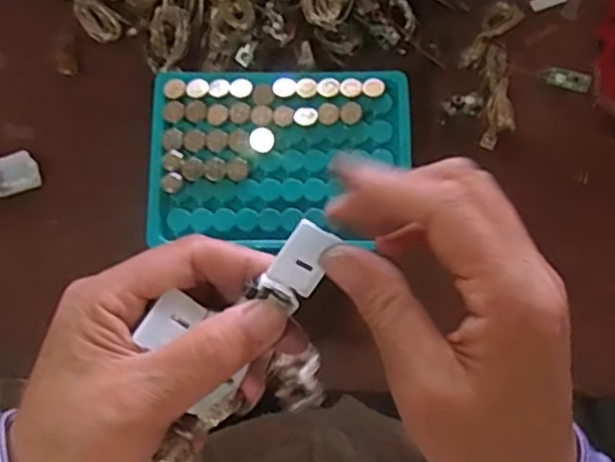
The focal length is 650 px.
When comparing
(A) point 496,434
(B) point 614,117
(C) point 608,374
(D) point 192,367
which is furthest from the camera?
(B) point 614,117

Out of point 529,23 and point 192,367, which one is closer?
point 192,367

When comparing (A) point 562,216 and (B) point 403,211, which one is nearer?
(B) point 403,211

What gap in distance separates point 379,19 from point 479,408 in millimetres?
234

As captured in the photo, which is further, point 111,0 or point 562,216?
point 111,0

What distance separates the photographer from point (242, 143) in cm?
34.3

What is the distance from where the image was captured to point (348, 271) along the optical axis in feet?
0.78

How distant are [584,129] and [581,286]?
0.09m

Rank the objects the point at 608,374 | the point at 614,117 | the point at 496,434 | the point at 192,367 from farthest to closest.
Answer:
the point at 614,117
the point at 608,374
the point at 192,367
the point at 496,434

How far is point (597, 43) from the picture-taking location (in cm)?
37.8

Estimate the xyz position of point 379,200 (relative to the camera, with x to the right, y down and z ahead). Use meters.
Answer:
(0.026, -0.011, 0.239)

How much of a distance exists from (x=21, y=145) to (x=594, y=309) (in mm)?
325

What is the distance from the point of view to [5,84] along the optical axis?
1.280 ft

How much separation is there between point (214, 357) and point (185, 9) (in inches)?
8.94

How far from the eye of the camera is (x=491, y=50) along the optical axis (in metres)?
0.38

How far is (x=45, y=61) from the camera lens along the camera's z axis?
38.1 centimetres

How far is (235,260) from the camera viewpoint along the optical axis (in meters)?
0.26

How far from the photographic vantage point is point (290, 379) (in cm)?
29.6

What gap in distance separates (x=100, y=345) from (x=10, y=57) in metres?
0.23

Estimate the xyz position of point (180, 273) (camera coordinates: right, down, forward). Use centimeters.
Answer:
(-5.0, 1.7, 25.6)

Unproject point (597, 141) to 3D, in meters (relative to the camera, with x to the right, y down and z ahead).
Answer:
(0.164, -0.051, 0.369)

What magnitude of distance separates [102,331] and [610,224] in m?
0.27

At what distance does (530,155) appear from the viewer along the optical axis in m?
0.37
